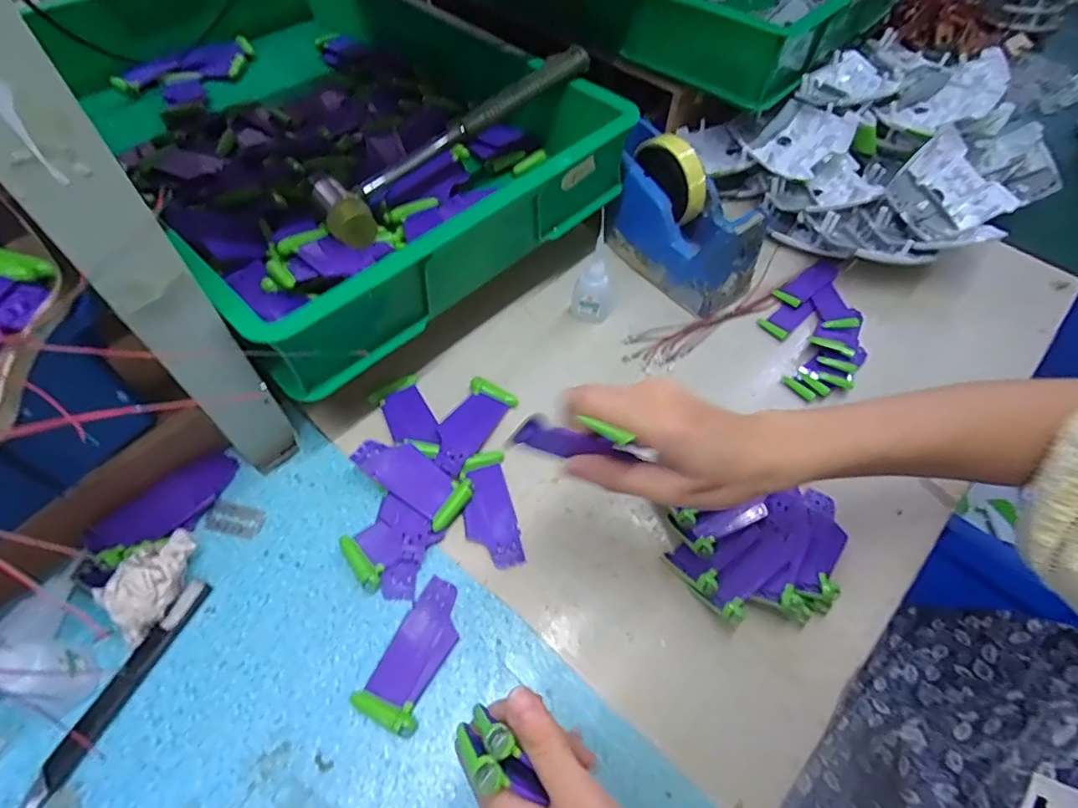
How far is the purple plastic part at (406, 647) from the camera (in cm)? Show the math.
Edges: (456, 588), (368, 718)
True span ≈ 10.1 cm
Span in the image = sqrt((456 - 368)^2 + (718 - 588)^2) = 157 px
Focal length ≈ 540 px
Depth = focal length * true span / span in the image = 540 * 10.1 / 157 = 34.7 cm
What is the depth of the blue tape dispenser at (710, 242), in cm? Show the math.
Edges: (622, 166), (754, 272)
True span ≈ 16.5 cm
Span in the image = sqrt((754 - 622)^2 + (272 - 166)^2) = 169 px
Depth = focal length * true span / span in the image = 540 * 16.5 / 169 = 52.7 cm
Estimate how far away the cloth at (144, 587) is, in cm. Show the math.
Edges: (111, 620), (195, 541)
True span ≈ 7.6 cm
Span in the image = sqrt((195 - 111)^2 + (620 - 541)^2) = 115 px
Depth = focal length * true span / span in the image = 540 * 7.6 / 115 = 35.7 cm
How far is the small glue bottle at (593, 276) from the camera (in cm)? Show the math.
Edges: (604, 207), (570, 314)
True span ≈ 10.1 cm
Span in the image = sqrt((604 - 570)^2 + (314 - 207)^2) = 112 px
Depth = focal length * true span / span in the image = 540 * 10.1 / 112 = 48.7 cm
